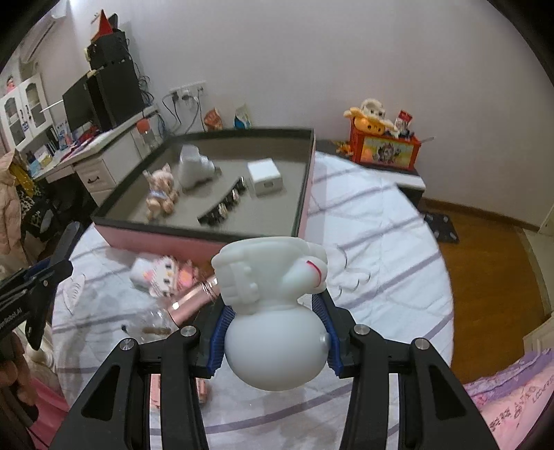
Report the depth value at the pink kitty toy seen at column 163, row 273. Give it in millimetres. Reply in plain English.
192 mm.
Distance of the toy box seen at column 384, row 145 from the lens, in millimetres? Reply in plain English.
Around 813 mm.
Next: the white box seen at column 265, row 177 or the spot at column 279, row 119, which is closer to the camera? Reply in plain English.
Closer: the white box seen at column 265, row 177
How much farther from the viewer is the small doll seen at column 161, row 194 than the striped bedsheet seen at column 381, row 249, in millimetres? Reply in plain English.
The small doll seen at column 161, row 194 sits 59 mm further back.
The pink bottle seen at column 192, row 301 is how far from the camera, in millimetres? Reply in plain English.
Close to 158 mm.
